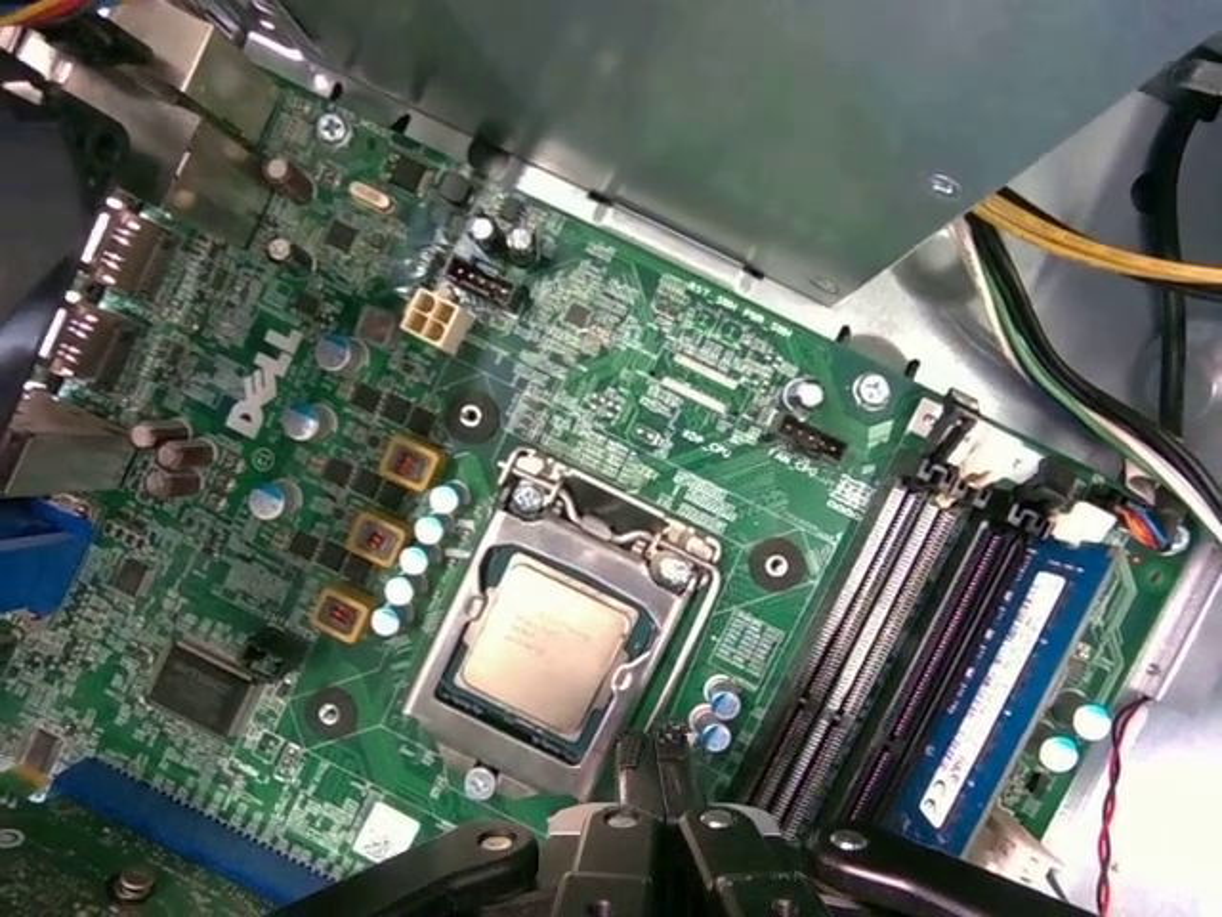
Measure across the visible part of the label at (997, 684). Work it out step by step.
Actual span ≈ 5.4 cm
Edge pixels: (928, 821), (1053, 575)
Span in pixels = √((1053 - 928)² + (821 - 575)²) = 276 px
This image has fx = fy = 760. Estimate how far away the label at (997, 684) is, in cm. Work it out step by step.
Distance = focal length × actual span / span in pixels = 760 × 5.4 / 276 = 14.9 cm
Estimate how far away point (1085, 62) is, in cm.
6.8
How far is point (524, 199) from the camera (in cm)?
16.7
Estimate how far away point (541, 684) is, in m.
0.164
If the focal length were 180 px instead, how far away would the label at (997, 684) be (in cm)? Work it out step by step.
Distance = focal length × actual span / span in pixels = 180 × 5.4 / 276 = 3.5 cm
